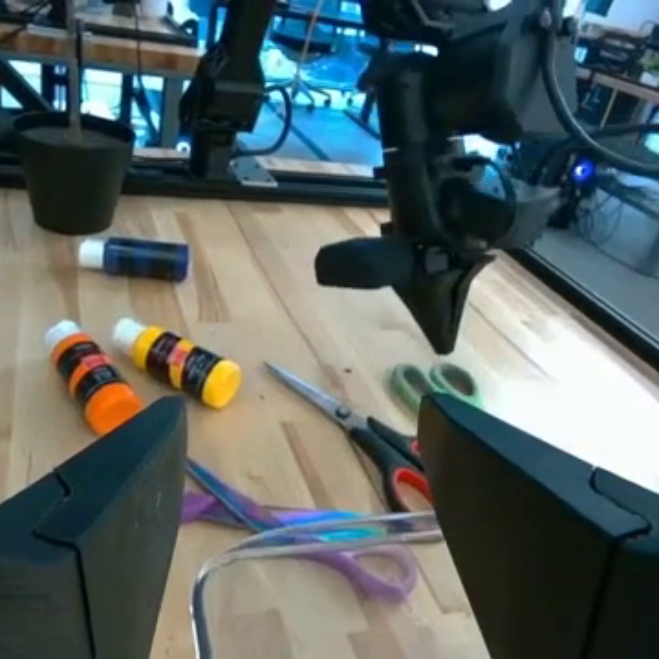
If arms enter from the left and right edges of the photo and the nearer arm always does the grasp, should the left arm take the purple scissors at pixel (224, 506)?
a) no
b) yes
b) yes
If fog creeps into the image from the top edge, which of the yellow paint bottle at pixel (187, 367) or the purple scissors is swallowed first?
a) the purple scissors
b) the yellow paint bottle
b) the yellow paint bottle
